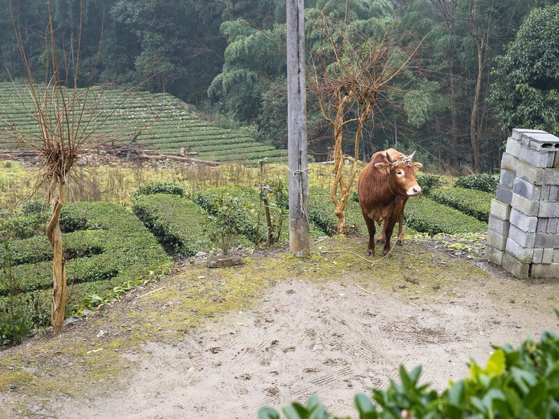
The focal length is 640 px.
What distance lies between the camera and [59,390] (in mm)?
5004

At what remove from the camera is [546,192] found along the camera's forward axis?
21.4ft

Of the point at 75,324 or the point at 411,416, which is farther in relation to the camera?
the point at 75,324

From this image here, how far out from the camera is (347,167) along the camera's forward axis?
17.3 metres

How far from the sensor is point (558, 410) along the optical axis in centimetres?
192

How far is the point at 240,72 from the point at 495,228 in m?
20.8

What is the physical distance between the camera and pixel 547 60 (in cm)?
1712

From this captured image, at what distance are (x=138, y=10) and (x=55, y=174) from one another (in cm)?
2833

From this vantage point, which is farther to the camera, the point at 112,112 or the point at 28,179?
the point at 28,179

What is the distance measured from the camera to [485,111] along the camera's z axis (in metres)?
22.7

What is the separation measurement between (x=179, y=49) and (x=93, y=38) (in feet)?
16.7

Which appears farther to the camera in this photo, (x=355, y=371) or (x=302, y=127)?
(x=302, y=127)

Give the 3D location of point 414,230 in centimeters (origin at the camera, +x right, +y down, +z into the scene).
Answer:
(220, 35, 1044)

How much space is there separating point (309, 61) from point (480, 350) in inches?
670

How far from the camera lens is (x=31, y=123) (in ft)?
76.6

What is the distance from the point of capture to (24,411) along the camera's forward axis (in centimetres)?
473

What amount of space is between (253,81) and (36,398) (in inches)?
908

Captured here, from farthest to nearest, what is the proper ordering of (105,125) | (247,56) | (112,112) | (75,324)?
(247,56) → (105,125) → (75,324) → (112,112)

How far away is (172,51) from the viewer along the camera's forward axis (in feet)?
106

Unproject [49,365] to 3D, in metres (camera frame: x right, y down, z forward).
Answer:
(-1.82, 1.24, 5.33)

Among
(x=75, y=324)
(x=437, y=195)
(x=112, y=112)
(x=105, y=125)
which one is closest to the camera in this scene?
(x=112, y=112)

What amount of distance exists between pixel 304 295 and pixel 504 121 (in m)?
13.8

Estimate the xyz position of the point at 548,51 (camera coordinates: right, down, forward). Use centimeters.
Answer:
(735, -432, 1702)
